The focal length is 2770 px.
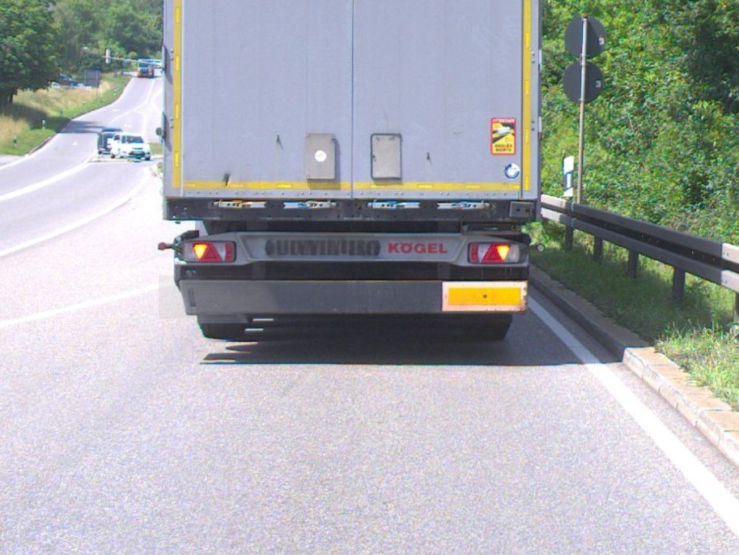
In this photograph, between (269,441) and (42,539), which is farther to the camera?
(269,441)

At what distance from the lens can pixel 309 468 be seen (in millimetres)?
12966

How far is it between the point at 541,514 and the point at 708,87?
1313 inches

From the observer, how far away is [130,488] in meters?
12.5

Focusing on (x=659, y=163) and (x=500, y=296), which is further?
(x=659, y=163)

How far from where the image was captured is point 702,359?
1803cm

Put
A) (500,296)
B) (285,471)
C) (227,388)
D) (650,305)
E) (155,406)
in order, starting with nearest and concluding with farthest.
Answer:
(285,471)
(155,406)
(227,388)
(500,296)
(650,305)

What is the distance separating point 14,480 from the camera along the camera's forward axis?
40.7 ft

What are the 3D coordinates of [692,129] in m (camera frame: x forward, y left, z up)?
(42.04, -4.92, 2.24)

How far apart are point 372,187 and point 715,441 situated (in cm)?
484

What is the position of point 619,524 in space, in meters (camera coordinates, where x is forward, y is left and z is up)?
(11.14, -1.00, -0.98)

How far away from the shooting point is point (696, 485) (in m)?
12.5

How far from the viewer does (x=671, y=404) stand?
637 inches

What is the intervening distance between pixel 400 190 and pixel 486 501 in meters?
6.73

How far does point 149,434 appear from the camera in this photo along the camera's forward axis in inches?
572

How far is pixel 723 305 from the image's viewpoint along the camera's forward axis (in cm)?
2313

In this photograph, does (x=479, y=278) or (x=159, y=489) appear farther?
(x=479, y=278)

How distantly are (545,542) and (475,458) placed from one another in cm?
286

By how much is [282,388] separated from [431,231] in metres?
5.16

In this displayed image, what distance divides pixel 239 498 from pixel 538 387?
5.74 meters

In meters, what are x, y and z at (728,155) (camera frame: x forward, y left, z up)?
(39.50, -5.13, 1.74)

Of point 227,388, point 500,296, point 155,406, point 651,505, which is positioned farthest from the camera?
point 500,296

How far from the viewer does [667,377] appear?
17.6m
